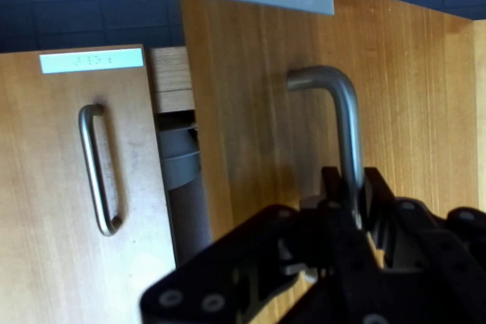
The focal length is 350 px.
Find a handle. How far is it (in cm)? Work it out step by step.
Pixel: (92, 111)
Endpoints: (89, 104), (110, 236)
Size in pixels = sqrt((110 - 89)^2 + (236 - 104)^2) = 134 px
Physical size: about 10.2 cm
Distance from the camera = focal length * physical size / size in pixels = 350 * 10.2 / 134 = 26.6 cm
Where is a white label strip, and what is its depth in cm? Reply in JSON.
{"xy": [98, 60], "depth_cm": 28.7}
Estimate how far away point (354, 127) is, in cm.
15.0
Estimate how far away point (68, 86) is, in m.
0.28
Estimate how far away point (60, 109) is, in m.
0.28
